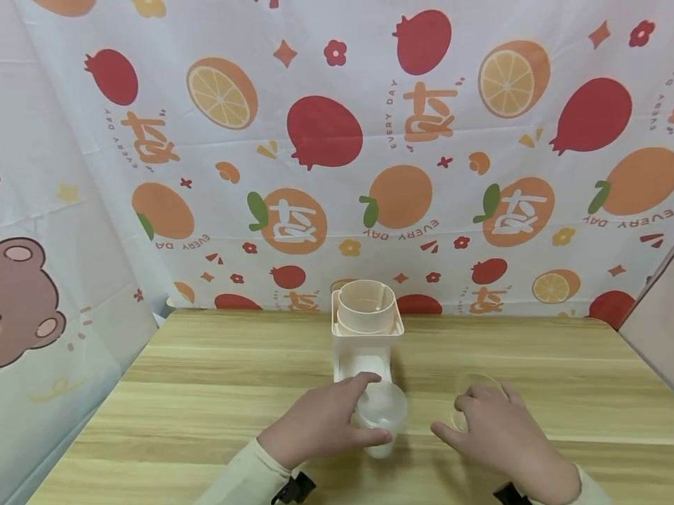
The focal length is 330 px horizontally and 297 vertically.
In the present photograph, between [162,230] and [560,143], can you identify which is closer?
[560,143]

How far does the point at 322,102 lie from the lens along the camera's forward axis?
474mm

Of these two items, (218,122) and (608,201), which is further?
(608,201)

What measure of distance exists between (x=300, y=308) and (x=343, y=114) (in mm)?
482

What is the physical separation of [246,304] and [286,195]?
34.0 cm

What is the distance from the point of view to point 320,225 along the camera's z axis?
61.6 centimetres

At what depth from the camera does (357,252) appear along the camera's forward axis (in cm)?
65.4

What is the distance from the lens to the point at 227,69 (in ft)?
1.513

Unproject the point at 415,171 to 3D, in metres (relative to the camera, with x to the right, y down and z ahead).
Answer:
(0.130, -0.148, 0.546)

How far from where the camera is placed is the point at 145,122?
1.663ft

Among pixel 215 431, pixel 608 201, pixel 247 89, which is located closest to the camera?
pixel 247 89

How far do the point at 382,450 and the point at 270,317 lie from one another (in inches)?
15.07

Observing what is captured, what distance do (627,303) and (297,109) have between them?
79.1 cm

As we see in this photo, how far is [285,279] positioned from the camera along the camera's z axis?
0.712 m

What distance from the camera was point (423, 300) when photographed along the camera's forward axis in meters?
0.745

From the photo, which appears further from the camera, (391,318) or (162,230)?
(162,230)

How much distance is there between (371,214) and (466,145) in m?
0.196

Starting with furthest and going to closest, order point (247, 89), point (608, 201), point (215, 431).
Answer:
point (608, 201)
point (215, 431)
point (247, 89)

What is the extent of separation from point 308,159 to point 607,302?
28.94 inches

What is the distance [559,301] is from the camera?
0.746 meters

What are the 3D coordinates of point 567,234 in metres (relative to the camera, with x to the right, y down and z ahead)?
(0.452, -0.039, 0.646)

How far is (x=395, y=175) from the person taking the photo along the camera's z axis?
0.549m

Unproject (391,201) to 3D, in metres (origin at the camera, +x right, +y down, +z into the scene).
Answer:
(0.096, -0.099, 0.580)
